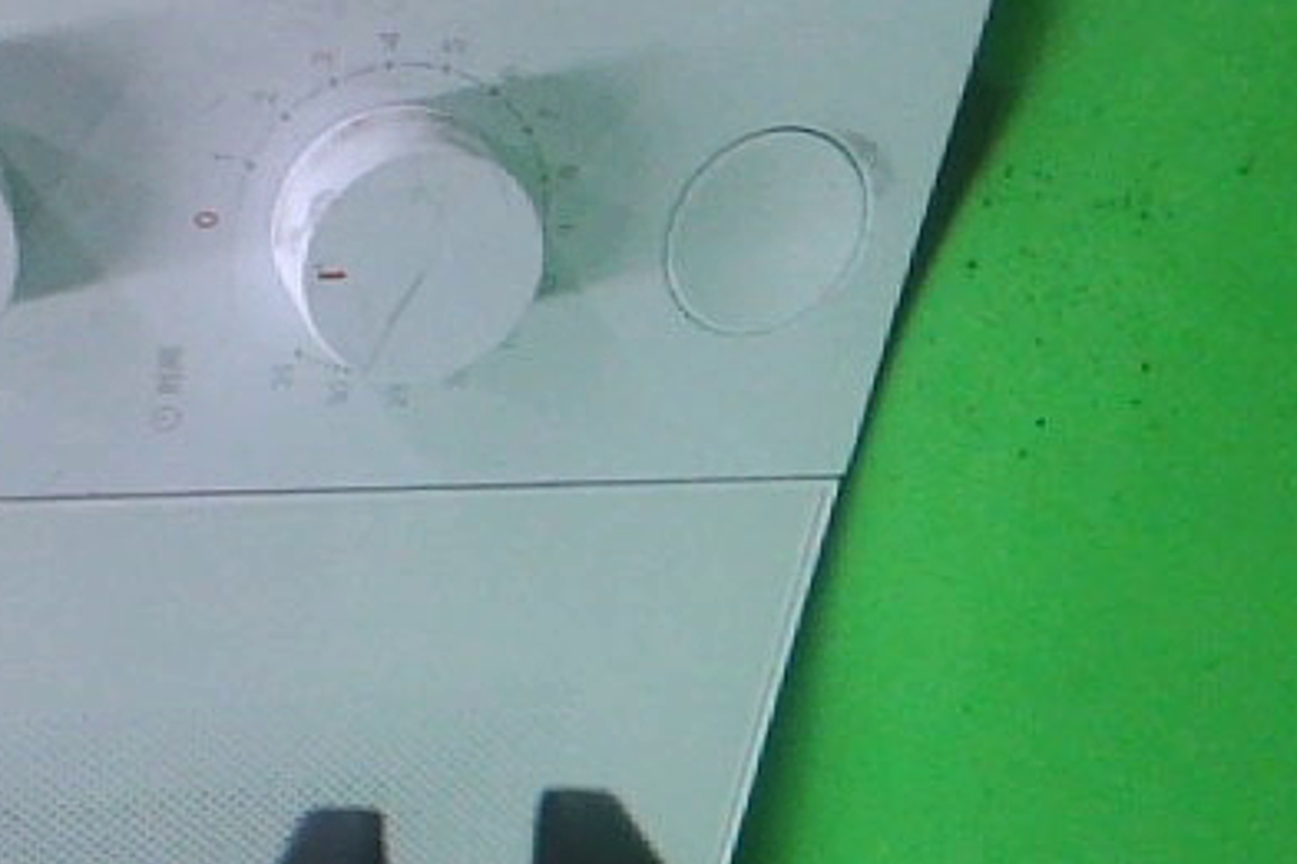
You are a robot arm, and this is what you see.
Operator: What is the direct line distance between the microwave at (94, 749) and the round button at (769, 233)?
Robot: Around 0.143 m.
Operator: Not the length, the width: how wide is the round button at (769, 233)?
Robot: Best guess: 0.034 m.
